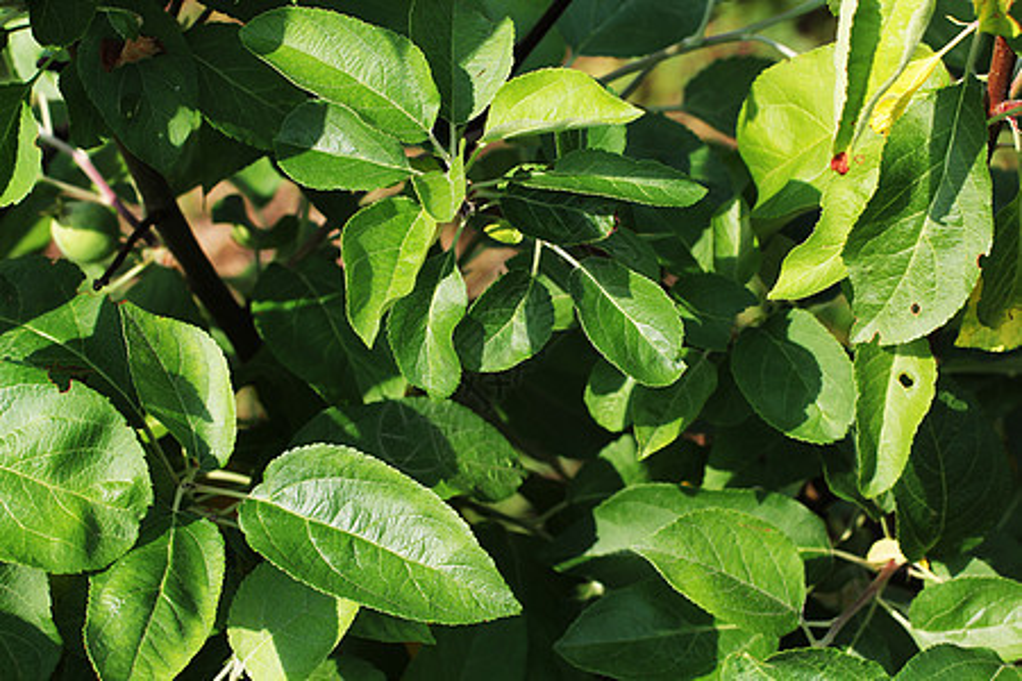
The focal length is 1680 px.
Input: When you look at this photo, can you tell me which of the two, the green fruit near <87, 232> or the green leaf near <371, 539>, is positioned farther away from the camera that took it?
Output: The green fruit.
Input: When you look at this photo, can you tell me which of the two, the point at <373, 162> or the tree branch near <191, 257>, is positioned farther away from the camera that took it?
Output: The tree branch near <191, 257>.
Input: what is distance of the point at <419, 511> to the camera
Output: Roughly 18.2 inches.
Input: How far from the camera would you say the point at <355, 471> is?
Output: Roughly 18.5 inches.
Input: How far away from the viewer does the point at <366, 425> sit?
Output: Roughly 20.5 inches.
